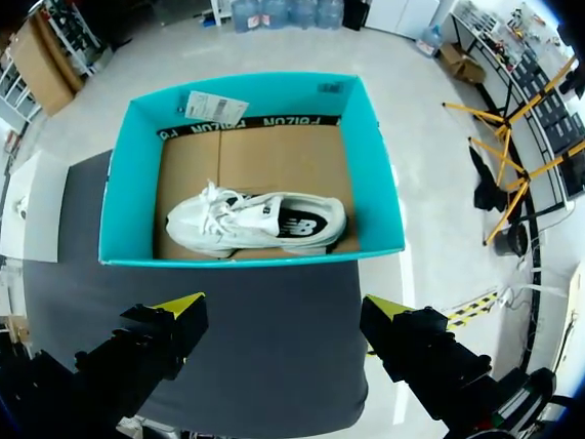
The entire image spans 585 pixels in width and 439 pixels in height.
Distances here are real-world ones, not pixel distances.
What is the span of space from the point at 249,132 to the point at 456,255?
1.522m

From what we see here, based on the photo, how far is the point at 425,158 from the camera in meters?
1.335

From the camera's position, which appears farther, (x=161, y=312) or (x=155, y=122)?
(x=155, y=122)

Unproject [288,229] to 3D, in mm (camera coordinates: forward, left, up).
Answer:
(337, 6, -15)

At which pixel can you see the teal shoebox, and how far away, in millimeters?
(129, 174), 286 millimeters

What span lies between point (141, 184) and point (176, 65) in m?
1.989

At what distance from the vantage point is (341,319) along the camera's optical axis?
35.6 centimetres

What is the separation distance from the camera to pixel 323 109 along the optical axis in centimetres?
37.8

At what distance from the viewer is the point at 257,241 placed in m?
0.289

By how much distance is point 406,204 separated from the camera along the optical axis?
1248 mm

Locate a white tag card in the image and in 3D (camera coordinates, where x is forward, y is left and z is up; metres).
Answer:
(214, 107), at (0.343, 0.141, 0.207)

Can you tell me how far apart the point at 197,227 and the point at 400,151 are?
4.747ft

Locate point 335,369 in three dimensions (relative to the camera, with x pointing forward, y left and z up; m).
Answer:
(0.333, -0.084, -0.282)

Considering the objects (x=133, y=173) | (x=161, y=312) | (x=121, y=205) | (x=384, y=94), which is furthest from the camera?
(x=384, y=94)

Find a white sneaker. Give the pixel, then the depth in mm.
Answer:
(256, 221), 277 mm

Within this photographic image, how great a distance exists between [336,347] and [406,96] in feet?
6.339

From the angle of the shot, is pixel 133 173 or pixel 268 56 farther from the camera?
pixel 268 56

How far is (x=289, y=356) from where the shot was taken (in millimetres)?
337

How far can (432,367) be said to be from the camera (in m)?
0.046

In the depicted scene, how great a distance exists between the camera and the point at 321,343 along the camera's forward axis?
1.131ft
